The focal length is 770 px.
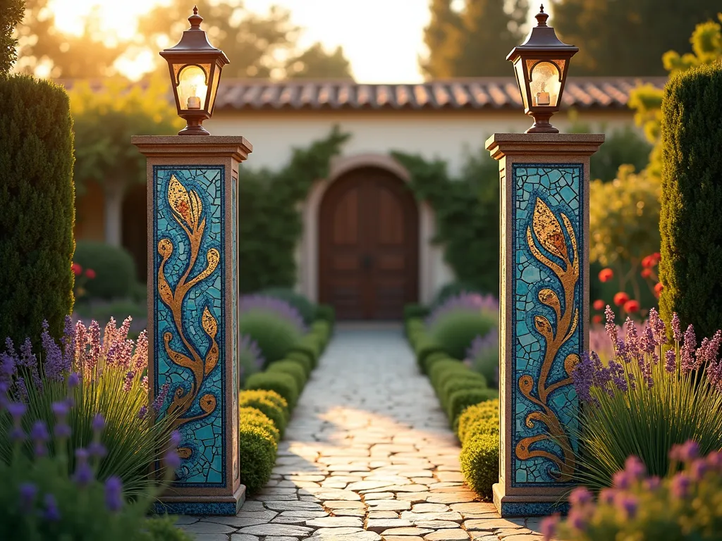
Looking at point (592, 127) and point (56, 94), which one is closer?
point (56, 94)

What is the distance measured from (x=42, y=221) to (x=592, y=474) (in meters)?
3.48

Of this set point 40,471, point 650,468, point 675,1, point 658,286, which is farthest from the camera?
point 675,1

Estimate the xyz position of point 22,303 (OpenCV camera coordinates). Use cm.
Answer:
(-199, 20, 452)

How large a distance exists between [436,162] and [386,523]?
37.4ft

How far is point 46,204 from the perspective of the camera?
4562 millimetres

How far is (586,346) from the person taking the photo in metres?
4.36

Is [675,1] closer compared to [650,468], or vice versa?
[650,468]

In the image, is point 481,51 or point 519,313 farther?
point 481,51

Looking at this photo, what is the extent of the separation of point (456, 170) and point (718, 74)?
10895 mm

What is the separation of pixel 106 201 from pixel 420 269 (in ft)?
20.2

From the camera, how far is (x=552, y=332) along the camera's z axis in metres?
4.38

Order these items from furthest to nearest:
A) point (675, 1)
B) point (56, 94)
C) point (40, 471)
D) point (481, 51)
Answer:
point (481, 51) > point (675, 1) > point (56, 94) > point (40, 471)

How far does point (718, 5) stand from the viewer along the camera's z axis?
2353 cm

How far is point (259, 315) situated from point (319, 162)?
5.88m

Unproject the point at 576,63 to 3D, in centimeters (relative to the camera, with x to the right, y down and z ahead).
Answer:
(740, -711, 2647)

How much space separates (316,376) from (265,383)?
8.53ft

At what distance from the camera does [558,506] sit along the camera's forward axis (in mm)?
4344

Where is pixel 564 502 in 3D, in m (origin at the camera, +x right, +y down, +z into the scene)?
(1.15, 1.31, 4.36)

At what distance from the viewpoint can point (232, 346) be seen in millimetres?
4445

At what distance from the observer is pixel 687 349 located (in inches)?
157

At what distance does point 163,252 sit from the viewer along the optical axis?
4398 millimetres

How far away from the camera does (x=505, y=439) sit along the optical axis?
4398 millimetres
